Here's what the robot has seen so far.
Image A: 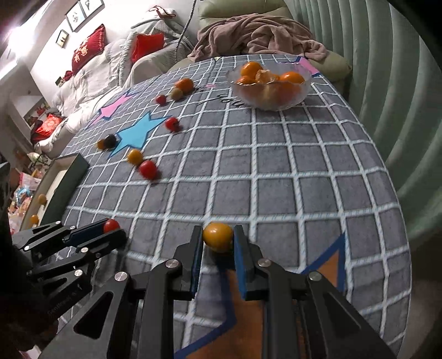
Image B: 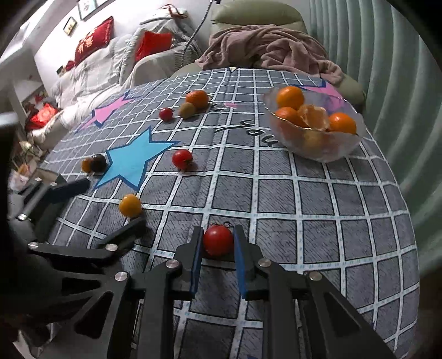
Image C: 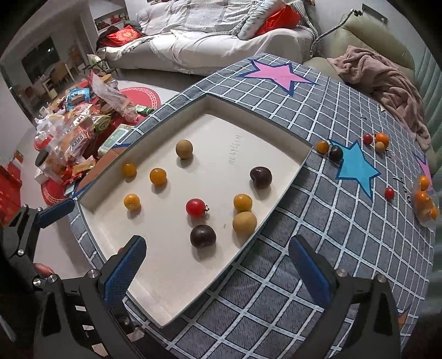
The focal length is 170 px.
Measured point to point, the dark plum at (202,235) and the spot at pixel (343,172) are 24 cm apart.
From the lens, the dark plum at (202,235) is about 17 cm away.
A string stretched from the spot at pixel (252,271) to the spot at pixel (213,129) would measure 22 cm.
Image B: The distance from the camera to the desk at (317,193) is 14 cm.
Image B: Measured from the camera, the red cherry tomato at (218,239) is 11 cm away.
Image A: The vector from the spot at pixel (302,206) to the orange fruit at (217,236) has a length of 8 cm.
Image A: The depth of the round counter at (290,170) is 15 cm.
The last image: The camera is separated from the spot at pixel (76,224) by 20 cm.
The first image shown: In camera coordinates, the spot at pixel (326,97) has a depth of 21 cm.
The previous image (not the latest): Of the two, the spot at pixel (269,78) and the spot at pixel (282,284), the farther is the spot at pixel (269,78).
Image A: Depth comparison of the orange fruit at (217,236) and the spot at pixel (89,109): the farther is the spot at pixel (89,109).
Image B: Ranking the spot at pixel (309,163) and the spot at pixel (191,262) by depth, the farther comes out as the spot at pixel (309,163).
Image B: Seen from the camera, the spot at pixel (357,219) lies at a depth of 12 cm.
